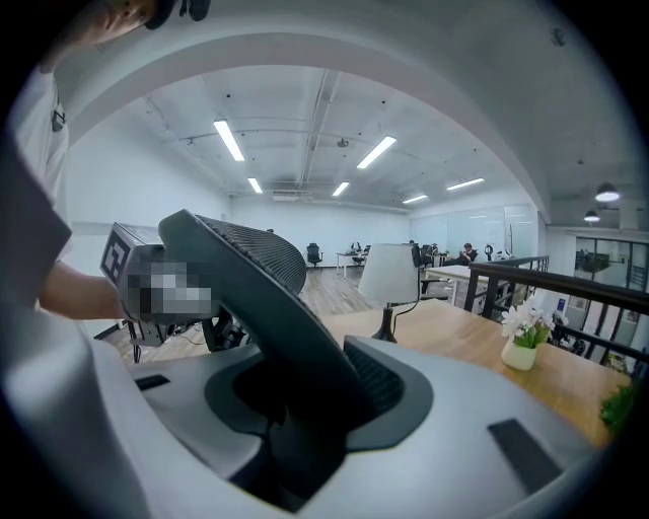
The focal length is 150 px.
What's the camera's distance to pixel 258,214? Give it in centimetres. Digits only.
533
Kindly provide the distance between pixel 195,348 and pixel 258,214. Give it in centimetres. Digits only.
500
What is the direct line distance between pixel 245,222 and pixel 431,336? Give it in centimetres. Digits only.
611
Need the farther of pixel 245,222 and pixel 195,348 from the camera.
pixel 245,222
